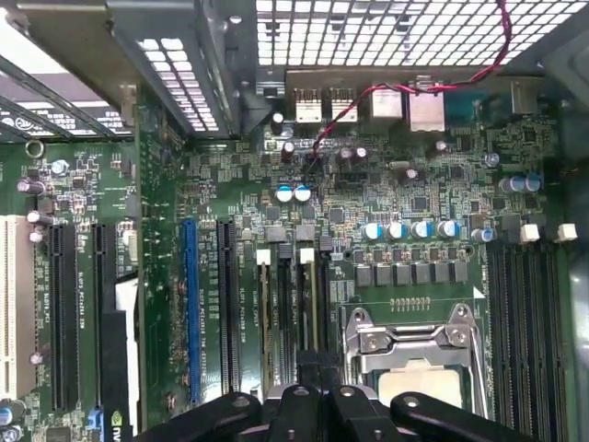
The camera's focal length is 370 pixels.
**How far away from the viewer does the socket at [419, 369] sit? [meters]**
roughly 0.187 m

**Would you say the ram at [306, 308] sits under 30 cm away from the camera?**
yes

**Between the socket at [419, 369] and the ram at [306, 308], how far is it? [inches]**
roughly 2.6 in

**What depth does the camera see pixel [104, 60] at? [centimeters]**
roughly 10.5 cm

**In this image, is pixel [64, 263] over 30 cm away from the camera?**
no

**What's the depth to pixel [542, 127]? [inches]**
roughly 8.0 in

